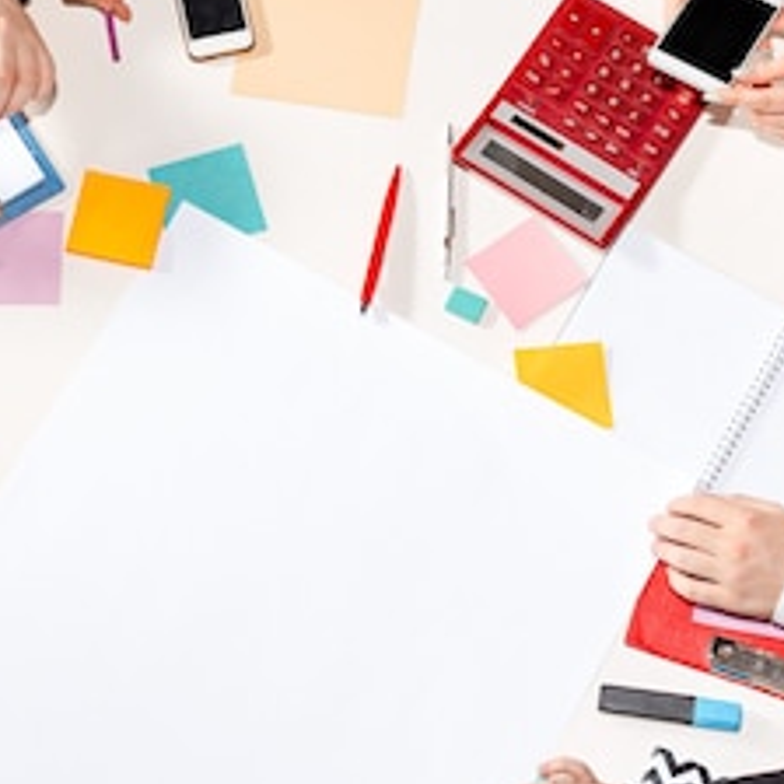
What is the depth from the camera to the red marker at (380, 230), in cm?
154.1
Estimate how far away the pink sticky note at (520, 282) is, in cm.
157.1
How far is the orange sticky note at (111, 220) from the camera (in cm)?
156.7
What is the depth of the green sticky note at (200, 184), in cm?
159.0
